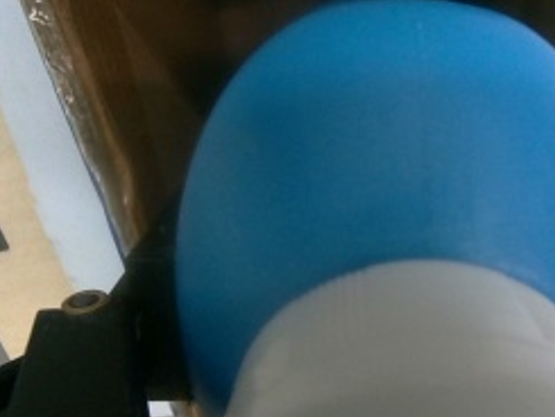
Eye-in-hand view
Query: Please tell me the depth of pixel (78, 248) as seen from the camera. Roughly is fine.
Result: 12 in
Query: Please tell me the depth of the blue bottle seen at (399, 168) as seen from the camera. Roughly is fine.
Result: 3 in
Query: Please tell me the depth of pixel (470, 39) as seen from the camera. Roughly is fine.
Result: 3 in
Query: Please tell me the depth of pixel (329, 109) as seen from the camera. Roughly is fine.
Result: 3 in
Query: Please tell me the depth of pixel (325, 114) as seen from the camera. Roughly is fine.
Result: 3 in
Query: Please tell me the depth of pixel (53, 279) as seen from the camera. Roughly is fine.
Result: 13 in
